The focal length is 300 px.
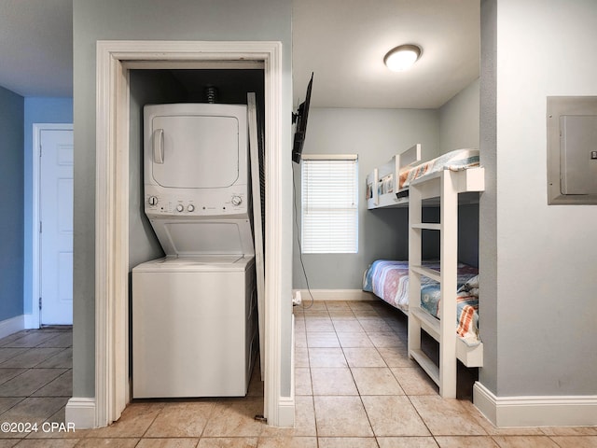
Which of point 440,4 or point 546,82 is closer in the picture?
point 546,82

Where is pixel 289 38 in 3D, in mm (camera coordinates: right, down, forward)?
(-44, -925, 1507)

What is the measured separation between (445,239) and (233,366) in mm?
1393

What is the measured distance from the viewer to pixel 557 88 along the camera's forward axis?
149cm

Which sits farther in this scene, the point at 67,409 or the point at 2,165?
the point at 2,165

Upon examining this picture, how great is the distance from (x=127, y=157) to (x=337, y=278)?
287cm

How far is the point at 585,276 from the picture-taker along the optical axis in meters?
1.49

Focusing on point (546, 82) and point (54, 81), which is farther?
point (54, 81)

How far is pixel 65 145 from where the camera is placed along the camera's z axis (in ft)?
9.97

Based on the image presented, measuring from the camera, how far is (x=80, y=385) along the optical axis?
1.50m

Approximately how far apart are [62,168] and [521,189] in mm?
3839

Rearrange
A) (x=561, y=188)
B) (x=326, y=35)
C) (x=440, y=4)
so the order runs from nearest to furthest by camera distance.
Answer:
(x=561, y=188)
(x=440, y=4)
(x=326, y=35)

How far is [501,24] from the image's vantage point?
58.6 inches

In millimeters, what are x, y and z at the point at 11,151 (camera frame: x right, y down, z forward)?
(-2752, -694, 2895)

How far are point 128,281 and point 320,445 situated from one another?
1.27 meters

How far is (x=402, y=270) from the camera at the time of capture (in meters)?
3.01

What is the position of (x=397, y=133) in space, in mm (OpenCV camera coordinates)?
(1284, -1163, 3898)

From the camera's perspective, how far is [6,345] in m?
2.59

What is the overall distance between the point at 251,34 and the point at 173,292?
1.40m

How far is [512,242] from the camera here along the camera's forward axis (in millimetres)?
1495

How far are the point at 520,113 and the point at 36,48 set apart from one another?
3.19 meters

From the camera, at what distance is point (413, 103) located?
3725mm

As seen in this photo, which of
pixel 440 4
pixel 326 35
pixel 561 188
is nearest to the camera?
pixel 561 188
